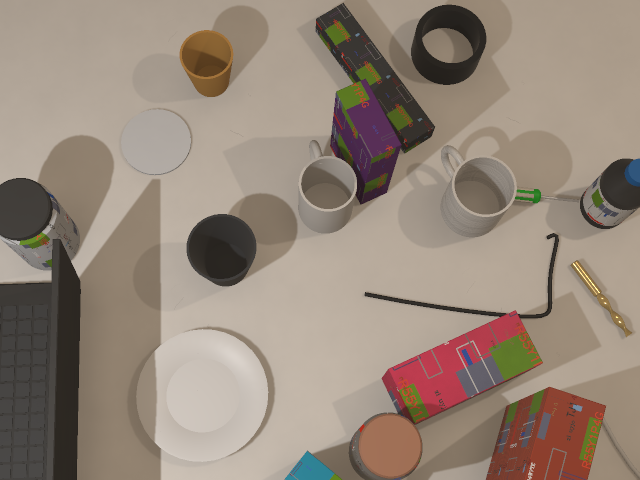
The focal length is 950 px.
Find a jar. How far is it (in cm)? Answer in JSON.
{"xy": [34, 222], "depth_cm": 105.3}
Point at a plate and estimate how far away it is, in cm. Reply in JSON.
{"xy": [202, 395], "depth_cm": 115.1}
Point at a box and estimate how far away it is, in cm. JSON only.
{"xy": [364, 139], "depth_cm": 106.3}
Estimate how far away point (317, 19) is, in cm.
125.3
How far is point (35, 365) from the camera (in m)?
1.147
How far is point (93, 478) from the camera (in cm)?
112.5
